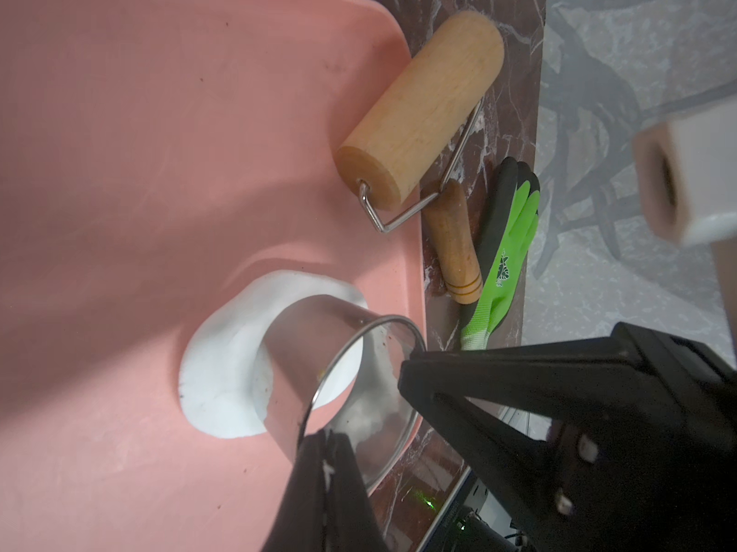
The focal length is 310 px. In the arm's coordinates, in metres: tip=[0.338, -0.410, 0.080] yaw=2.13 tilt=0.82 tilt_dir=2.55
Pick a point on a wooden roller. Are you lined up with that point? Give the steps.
Wooden roller: pixel (420, 110)
Where the gripper would land, going straight down: (238, 385)
Gap right in the image ≈ 0.077 m
Gap up in the image ≈ 0.111 m
Image right, in the arm's axes = (cos(yaw), sin(yaw)) = (cos(2.13), sin(2.13)) = (-0.531, 0.848)
Image up, in the arm's axes = (-sin(yaw), cos(yaw)) = (-0.848, -0.531)
Move = gap right × image right + gap up × image up = 0.077 × (-0.531, 0.848) + 0.111 × (-0.848, -0.531) = (-0.135, 0.006) m
New position = tip + move = (0.338, -0.410) + (-0.135, 0.006) = (0.203, -0.404) m
Distance to move = √((-0.135)² + 0.006²) = 0.135 m
Lined up (within 0.02 m)? 0.135 ≥ 0.02, so no
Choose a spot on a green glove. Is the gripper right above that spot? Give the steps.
Green glove: pixel (506, 257)
Where the gripper would land, going straight down: (238, 385)
Gap right in the image ≈ 0.309 m
Gap up in the image ≈ 0.027 m
Image right, in the arm's axes = (cos(yaw), sin(yaw)) = (cos(2.13), sin(2.13)) = (-0.531, 0.848)
Image up, in the arm's axes = (-sin(yaw), cos(yaw)) = (-0.848, -0.531)
Move = gap right × image right + gap up × image up = 0.309 × (-0.531, 0.848) + 0.027 × (-0.848, -0.531) = (-0.187, 0.248) m
New position = tip + move = (0.338, -0.410) + (-0.187, 0.248) = (0.151, -0.162) m
Distance to move = √((-0.187)² + 0.248²) = 0.311 m
Lined up (within 0.02 m)? 0.311 ≥ 0.02, so no
